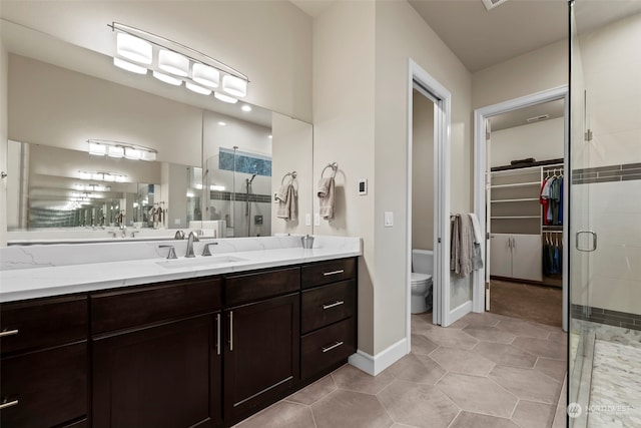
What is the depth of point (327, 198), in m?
2.227
